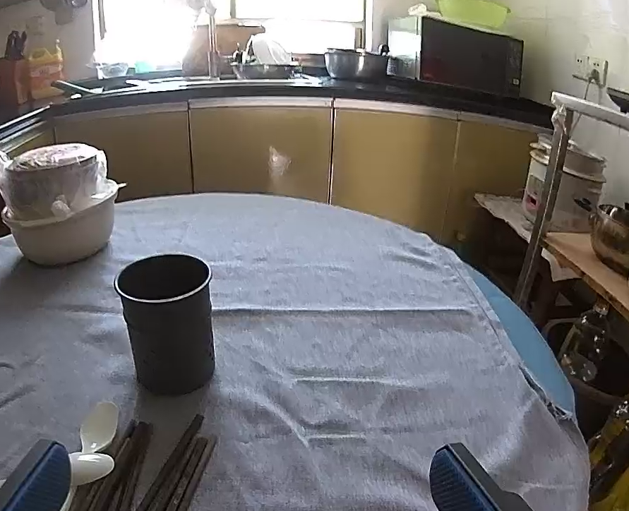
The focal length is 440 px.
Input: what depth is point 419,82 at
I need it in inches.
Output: 57.3 inches
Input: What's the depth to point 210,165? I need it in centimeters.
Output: 127.0 centimeters
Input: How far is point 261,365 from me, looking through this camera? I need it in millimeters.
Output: 399 millimeters
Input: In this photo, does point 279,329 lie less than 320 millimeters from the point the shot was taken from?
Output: Nope
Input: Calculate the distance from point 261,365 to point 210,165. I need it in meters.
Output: 0.985 meters
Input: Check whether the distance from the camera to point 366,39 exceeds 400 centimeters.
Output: Nope
